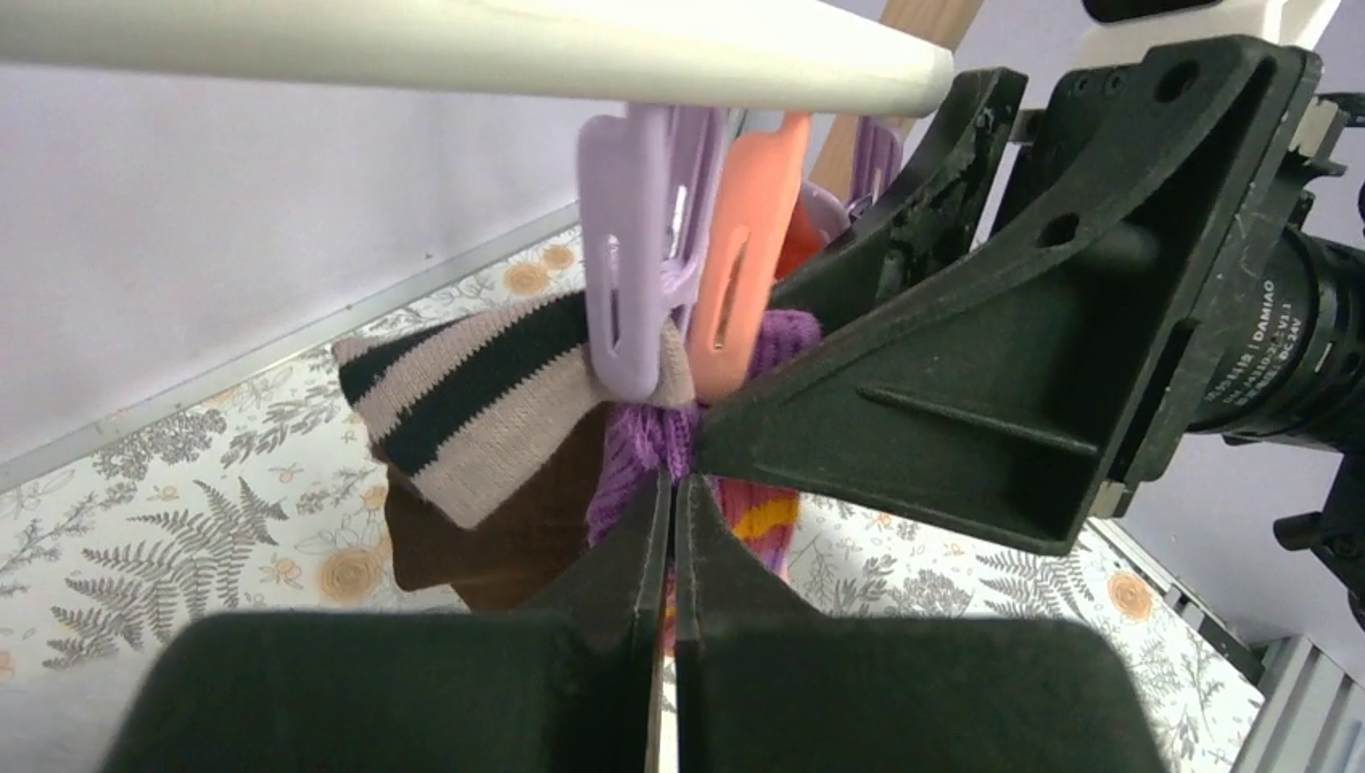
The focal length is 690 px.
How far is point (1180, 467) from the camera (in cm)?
59.8
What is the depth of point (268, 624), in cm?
3.4
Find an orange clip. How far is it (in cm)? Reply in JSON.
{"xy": [760, 177], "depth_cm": 13.4}
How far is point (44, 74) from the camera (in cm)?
33.8
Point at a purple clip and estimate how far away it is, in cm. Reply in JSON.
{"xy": [651, 152], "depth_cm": 9.9}
